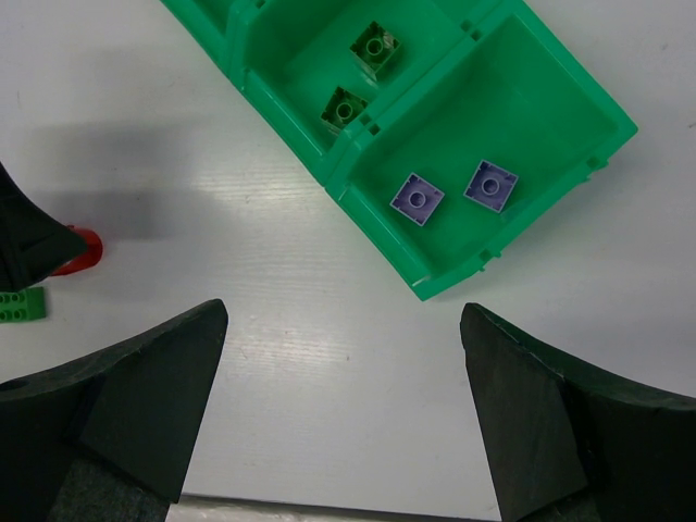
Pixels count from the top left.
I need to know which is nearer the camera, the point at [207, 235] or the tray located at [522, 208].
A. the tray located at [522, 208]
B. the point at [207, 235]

A. the tray located at [522, 208]

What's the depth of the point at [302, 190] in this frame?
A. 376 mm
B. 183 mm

A. 376 mm

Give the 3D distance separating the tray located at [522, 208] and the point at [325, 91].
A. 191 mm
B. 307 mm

A. 191 mm

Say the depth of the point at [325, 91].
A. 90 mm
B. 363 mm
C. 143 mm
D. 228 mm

B. 363 mm

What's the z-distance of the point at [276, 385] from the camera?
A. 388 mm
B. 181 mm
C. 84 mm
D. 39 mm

A. 388 mm

